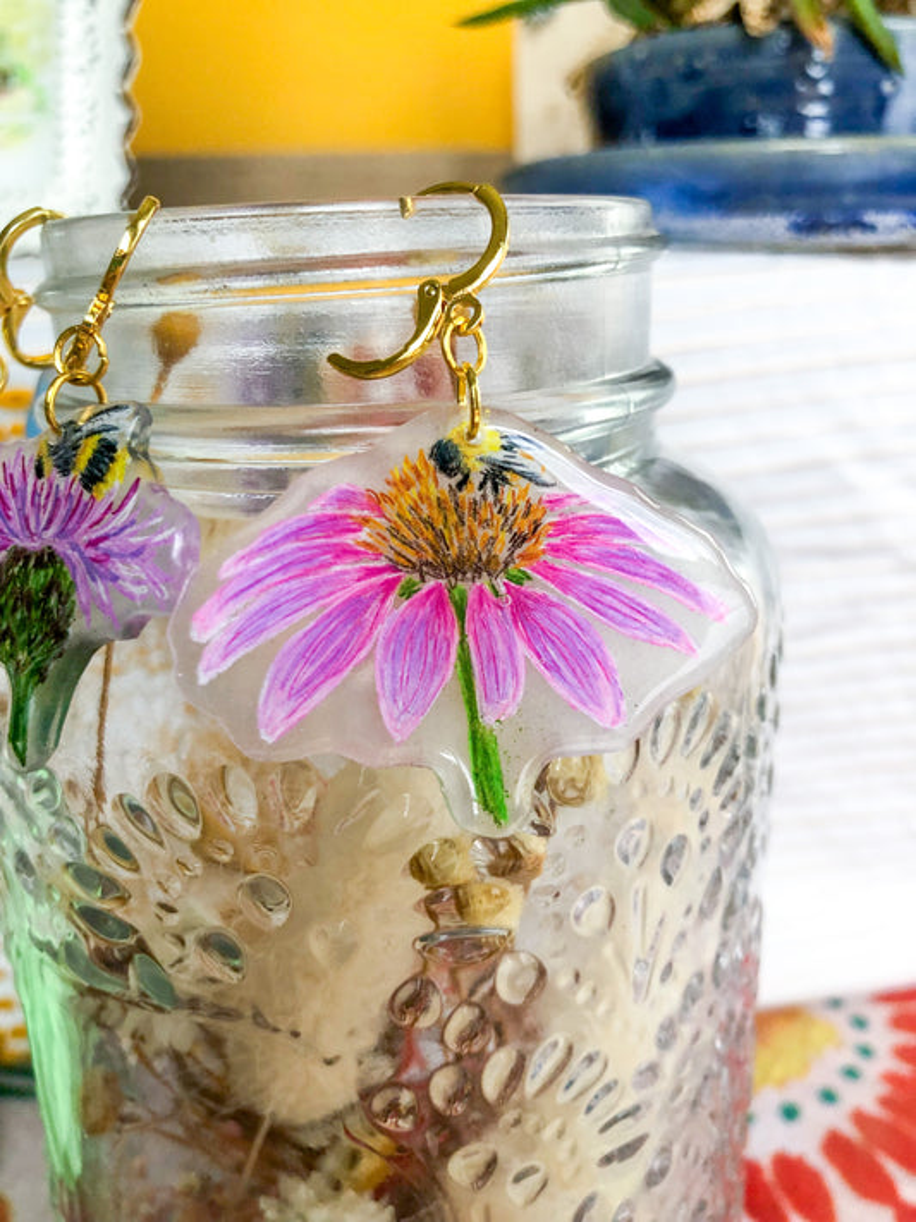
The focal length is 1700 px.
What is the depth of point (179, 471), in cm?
14.2
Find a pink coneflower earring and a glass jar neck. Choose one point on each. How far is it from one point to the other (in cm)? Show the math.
Pink coneflower earring: pixel (456, 590), depth ≈ 12.4 cm
Glass jar neck: pixel (358, 299), depth ≈ 13.6 cm
Gap in the image plane ≈ 2.5 cm
Depth gap = 13.6 − 12.4 = 1.2 cm
Distance = √(gap in the image plane² + depth gap²) = √(2.5² + 1.2²) = 2.8 cm
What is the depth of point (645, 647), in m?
0.13
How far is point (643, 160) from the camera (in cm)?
19.9
